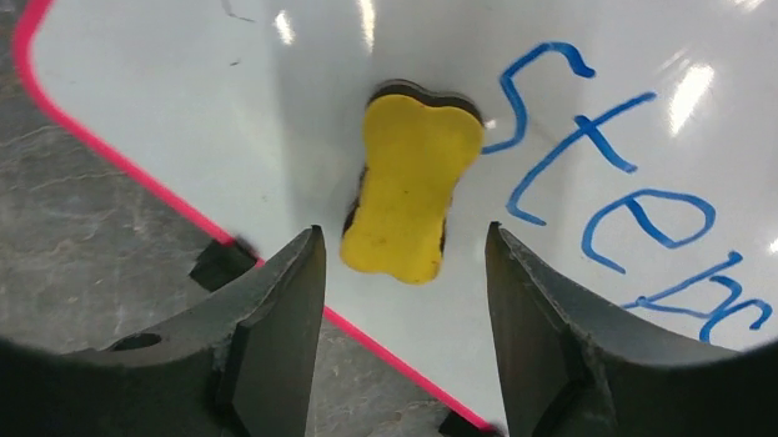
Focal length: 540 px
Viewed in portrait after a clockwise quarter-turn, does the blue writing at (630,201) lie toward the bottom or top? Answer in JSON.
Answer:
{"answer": "bottom"}
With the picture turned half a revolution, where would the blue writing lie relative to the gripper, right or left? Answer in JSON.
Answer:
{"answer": "left"}
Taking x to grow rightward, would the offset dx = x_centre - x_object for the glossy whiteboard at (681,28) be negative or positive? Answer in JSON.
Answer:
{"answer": "negative"}
